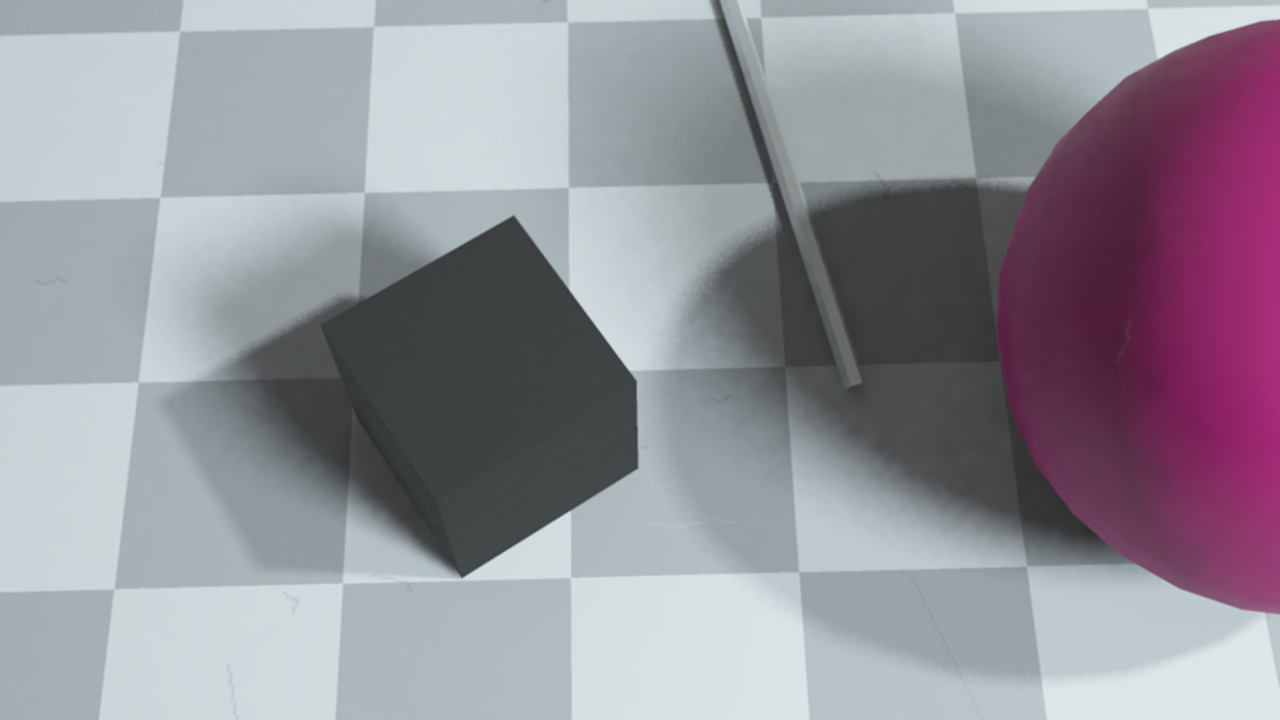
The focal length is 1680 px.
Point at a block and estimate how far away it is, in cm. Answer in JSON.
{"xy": [488, 393], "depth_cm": 21.4}
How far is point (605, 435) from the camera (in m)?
0.22
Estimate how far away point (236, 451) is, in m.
0.24
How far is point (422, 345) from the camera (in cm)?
21.7
